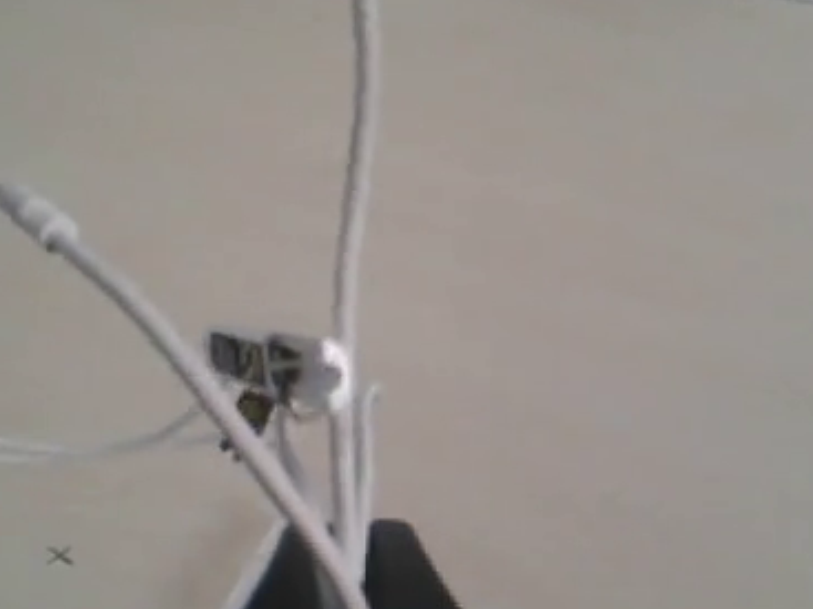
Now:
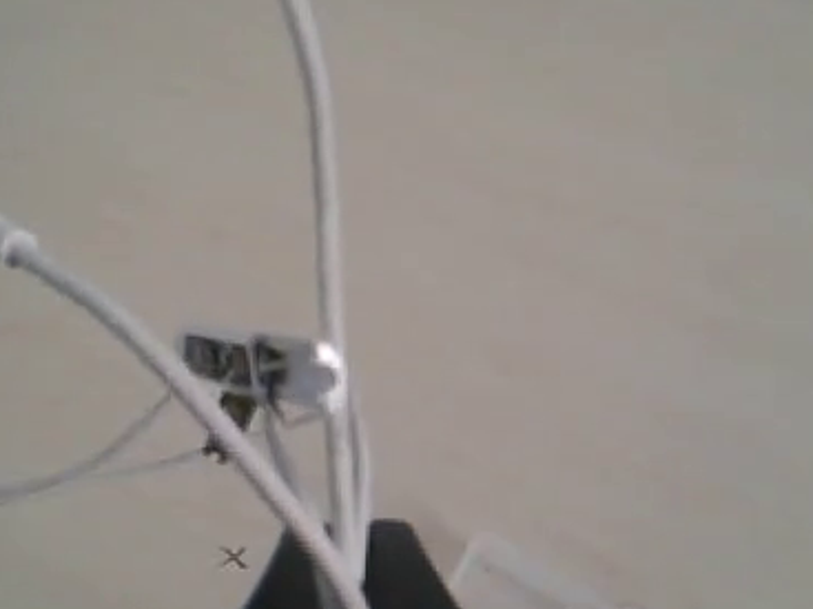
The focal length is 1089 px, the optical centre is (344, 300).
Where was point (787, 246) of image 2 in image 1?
[572, 251]
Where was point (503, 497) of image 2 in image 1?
[317, 493]
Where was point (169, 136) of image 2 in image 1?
[7, 182]
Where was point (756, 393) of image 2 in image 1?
[543, 382]
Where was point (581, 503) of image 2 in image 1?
[387, 493]
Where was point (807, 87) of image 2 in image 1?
[592, 108]
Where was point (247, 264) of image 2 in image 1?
[81, 297]
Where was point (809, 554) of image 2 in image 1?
[586, 521]
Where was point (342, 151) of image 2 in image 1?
[172, 187]
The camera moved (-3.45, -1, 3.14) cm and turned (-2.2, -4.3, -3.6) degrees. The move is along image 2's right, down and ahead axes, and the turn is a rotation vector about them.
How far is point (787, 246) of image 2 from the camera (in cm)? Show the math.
Same point in image 1: (572, 251)
Lens distortion: small
Without the rotation = (572, 251) rotated by (2.2, 4.3, 3.6) degrees = (663, 225)
Shift in x = 663 - 787 = -124 px
Pixels from centre = 663 - 344 = 319 px
Depth = (focal length × move right - pixels from centre × move ahead) / shift = (1089 × (-3.45) - 319 × 3.14) / (-124) = (-3757.05 - 1001.66) / (-124) = -4758.71 / (-124) = 38.4 cm
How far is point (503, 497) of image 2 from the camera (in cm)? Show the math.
Same point in image 1: (317, 493)
Lens distortion: small
Without the rotation = (317, 493) rotated by (2.2, 4.3, 3.6) degrees = (388, 451)
Shift in x = 388 - 503 = -115 px
Pixels from centre = 388 - 344 = 44 px
Depth = (focal length × move right - pixels from centre × move ahead) / shift = (1089 × (-3.45) - 44 × 3.14) / (-115) = (-3757.05 - 138.16) / (-115) = -3895.21 / (-115) = 33.9 cm
